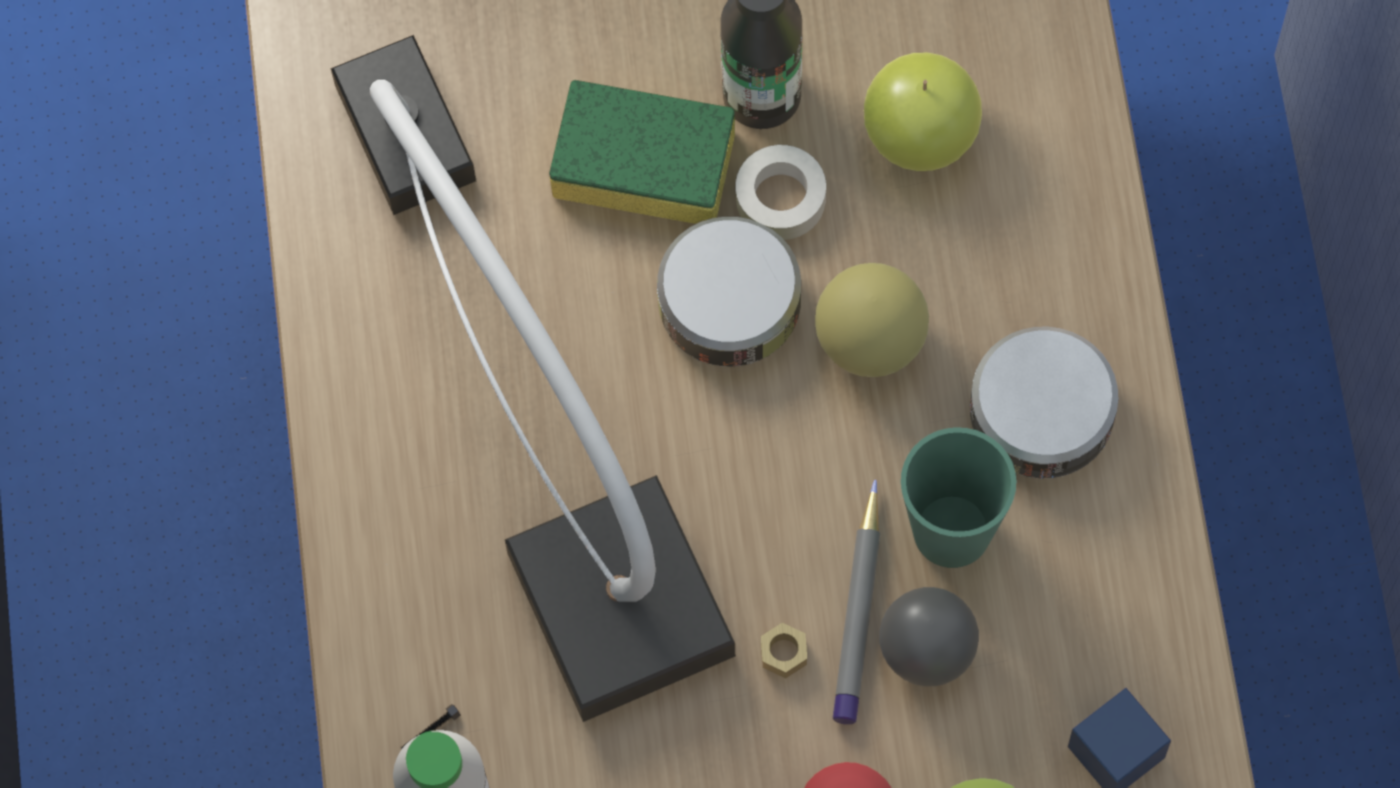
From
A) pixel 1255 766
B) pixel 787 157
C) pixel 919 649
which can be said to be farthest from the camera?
pixel 1255 766

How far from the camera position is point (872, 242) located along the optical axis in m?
2.340

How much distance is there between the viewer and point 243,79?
10.103 feet

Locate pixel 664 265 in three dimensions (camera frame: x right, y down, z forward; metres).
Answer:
(-0.021, -0.076, 2.300)

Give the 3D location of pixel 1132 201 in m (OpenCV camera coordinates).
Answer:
(0.260, -0.116, 2.346)

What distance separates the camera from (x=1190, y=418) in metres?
2.965

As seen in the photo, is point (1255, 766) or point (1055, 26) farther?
point (1255, 766)

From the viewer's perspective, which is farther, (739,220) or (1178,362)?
(1178,362)

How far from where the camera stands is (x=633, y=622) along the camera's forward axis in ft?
7.307

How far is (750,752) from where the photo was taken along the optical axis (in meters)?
2.231

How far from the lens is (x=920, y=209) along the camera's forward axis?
2346mm

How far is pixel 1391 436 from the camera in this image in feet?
9.208

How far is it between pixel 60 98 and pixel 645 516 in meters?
1.000

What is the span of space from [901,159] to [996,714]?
1.105ft

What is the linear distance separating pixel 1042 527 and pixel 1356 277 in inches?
26.31

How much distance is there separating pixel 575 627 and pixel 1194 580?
0.360 meters

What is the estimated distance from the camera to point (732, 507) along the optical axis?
2283mm
